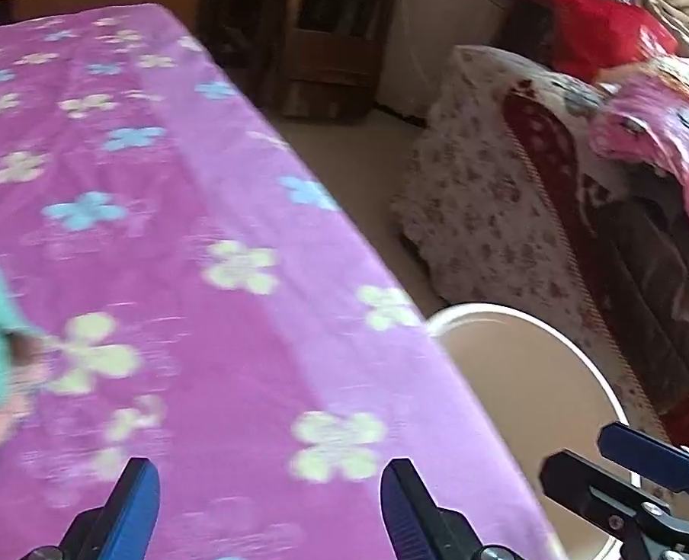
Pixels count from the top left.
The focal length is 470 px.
**Question:** Quick one: depth of point column 168, row 494? Tell me briefly.
**Answer:** Depth: 5.7 inches.

**Question:** I need to know: is point column 89, row 82 over 9 inches from the camera? Reply YES or NO.
**Answer:** YES

**Question:** closer one? point column 392, row 4 / point column 106, row 5
Tell me briefly.
**Answer:** Looks like point column 106, row 5.

**Question:** Tell me which of point column 615, row 181 and point column 485, row 33 sits nearer to the lens. Tell me briefly.
**Answer:** Going with point column 615, row 181.

